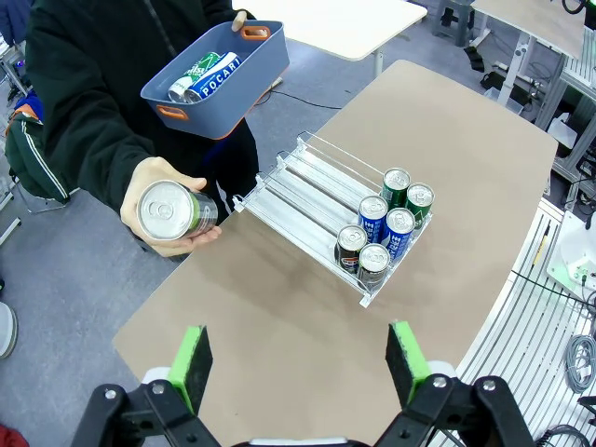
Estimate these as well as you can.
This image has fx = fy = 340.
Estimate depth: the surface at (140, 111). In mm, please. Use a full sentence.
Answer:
The camera sees the surface at (140, 111) at a depth of 630mm.
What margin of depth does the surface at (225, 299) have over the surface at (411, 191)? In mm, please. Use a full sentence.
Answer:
The additional distance from the camera to the surface at (225, 299), beyond the surface at (411, 191), is 90mm.
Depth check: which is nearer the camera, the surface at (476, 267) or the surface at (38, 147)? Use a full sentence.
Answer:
Of the two, the surface at (476, 267) and the surface at (38, 147), the one nearest the camera is the surface at (476, 267).
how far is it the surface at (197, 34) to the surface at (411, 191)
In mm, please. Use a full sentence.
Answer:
The surface at (197, 34) and the surface at (411, 191) sit about 576mm from each other.
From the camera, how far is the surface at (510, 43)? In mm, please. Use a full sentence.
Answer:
The distance from the camera to the surface at (510, 43) is 2461mm.
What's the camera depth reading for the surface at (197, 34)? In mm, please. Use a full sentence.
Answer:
The camera's distance to the surface at (197, 34) comes out to 654mm.
